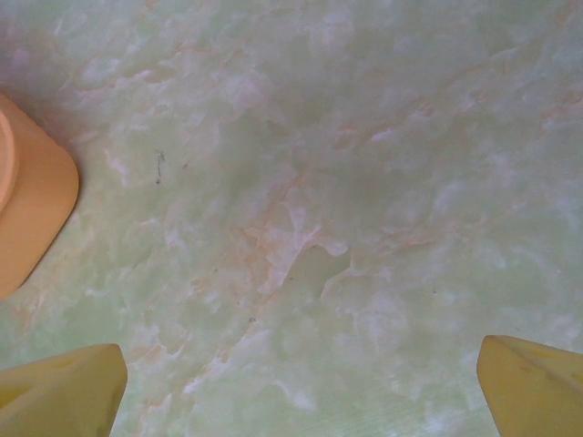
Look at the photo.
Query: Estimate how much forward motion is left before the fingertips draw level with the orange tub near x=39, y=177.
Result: 16.5 cm
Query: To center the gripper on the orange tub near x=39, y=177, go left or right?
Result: left
